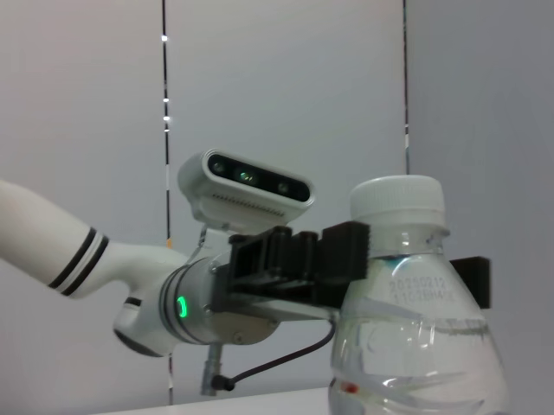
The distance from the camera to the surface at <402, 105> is 922 millimeters.
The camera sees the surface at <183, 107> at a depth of 823 millimeters.
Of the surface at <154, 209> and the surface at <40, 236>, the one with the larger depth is the surface at <154, 209>.
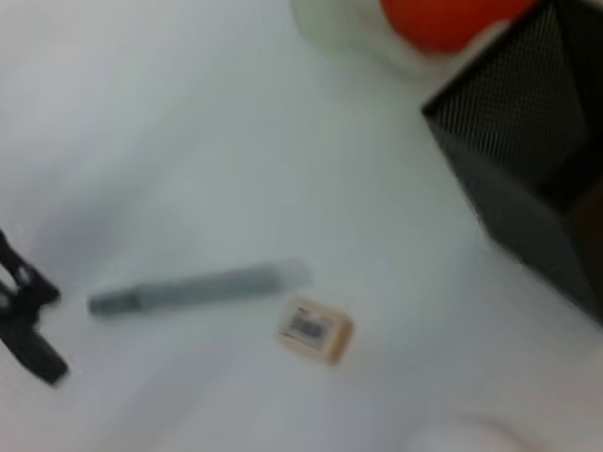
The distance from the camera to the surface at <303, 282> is 422 millimeters.
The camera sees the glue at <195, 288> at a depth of 439 millimeters.
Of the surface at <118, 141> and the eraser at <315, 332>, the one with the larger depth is the surface at <118, 141>.
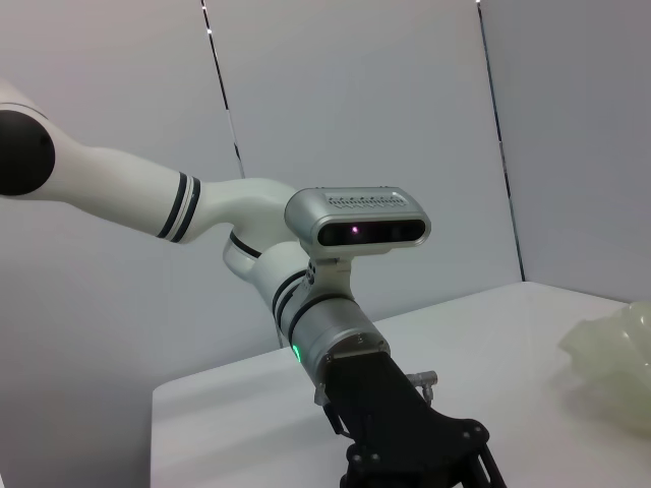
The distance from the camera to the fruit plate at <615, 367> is 560 millimeters.
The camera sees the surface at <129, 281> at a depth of 864 millimeters.
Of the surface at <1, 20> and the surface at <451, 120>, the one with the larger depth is the surface at <451, 120>.
